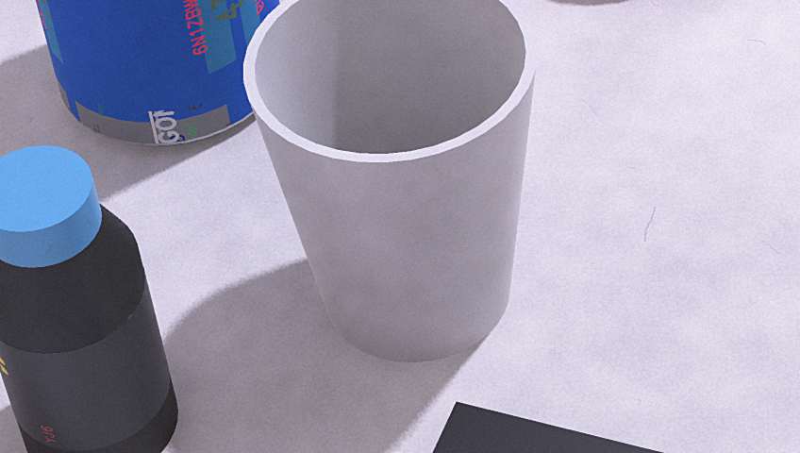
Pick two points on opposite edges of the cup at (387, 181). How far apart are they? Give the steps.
Actual size ≈ 6.5 cm
Edge pixels: (279, 181), (522, 181)
Size in pixels = 522 - 279 = 243 px
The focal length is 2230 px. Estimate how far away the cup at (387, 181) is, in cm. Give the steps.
Depth = focal length × actual size / size in pixels = 2230 × 6.5 / 243 = 59.7 cm
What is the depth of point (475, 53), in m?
0.612
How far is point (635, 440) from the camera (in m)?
0.602
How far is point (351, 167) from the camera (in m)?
0.557
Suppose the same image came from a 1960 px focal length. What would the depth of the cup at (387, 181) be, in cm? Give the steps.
Depth = focal length × actual size / size in pixels = 1960 × 6.5 / 243 = 52.4 cm
